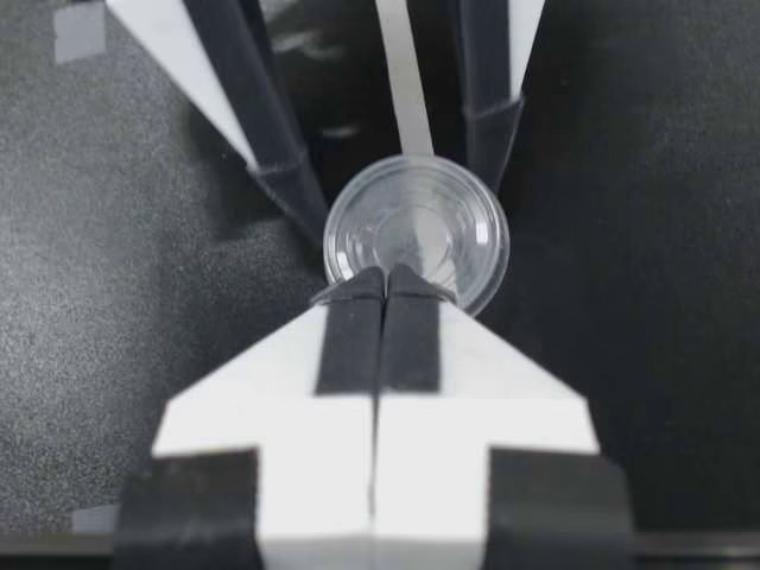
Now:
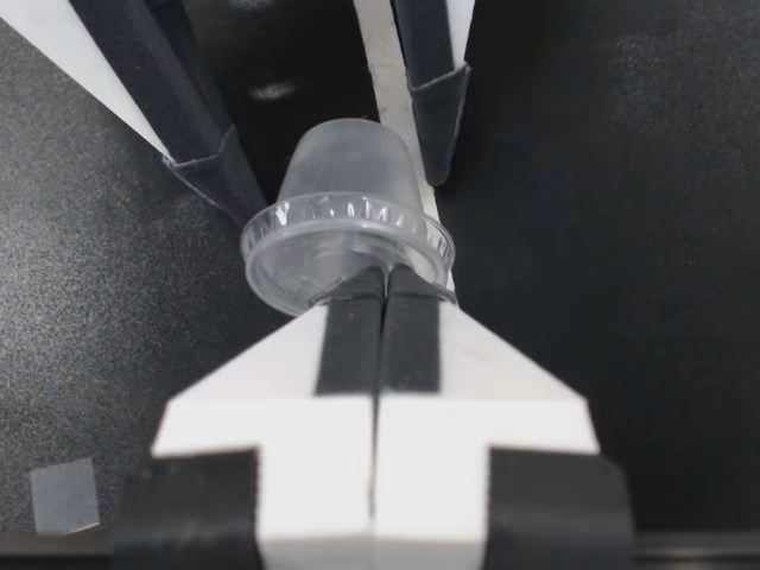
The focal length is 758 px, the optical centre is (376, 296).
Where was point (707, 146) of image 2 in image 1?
[697, 260]
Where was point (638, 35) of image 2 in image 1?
[642, 159]
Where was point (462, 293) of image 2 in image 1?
hidden
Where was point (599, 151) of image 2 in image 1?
[604, 257]
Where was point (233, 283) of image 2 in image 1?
hidden
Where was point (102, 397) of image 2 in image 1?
[146, 446]
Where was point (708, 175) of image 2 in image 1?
[698, 285]
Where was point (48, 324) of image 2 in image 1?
[99, 376]
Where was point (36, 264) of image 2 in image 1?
[92, 320]
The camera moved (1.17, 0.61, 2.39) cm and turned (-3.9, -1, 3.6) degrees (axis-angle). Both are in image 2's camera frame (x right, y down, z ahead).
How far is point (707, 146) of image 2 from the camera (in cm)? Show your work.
In image 1: (697, 260)
Lens distortion: small
With the camera's turn undone = (697, 260) rotated by (3.9, 1, -3.6) degrees = (710, 187)
Parallax in y = 187 - 146 = 41 px
Pixels from centre = 187 - 296 = -109 px
Depth = (focal length * move down - pixels from centre * move ahead) / parallax = (758 * 0.61 - (-109) * 2.39) / 41 = (462.38 - (-260.51)) / 41 = 722.89 / 41 = 17.6 cm
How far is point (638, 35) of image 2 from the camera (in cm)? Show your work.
In image 1: (642, 159)
Lens distortion: small
With the camera's turn undone = (642, 159) rotated by (3.9, 1, -3.6) degrees = (650, 87)
Parallax in y = 87 - 35 = 52 px
Pixels from centre = 87 - 296 = -209 px
Depth = (focal length * move down - pixels from centre * move ahead) / parallax = (758 * 0.61 - (-209) * 2.39) / 52 = (462.38 - (-499.51)) / 52 = 961.89 / 52 = 18.5 cm
